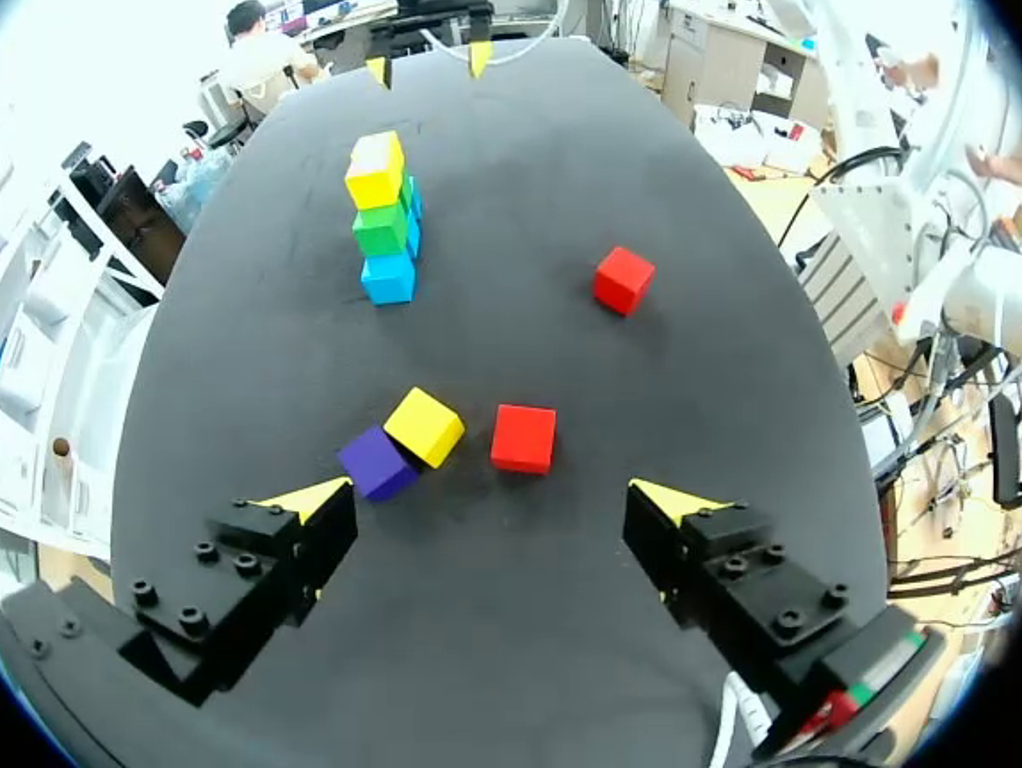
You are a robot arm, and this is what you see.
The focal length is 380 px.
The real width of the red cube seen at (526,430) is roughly 31mm.
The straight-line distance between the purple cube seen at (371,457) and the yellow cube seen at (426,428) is 34mm.
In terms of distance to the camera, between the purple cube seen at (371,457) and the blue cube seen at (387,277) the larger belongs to the blue cube.
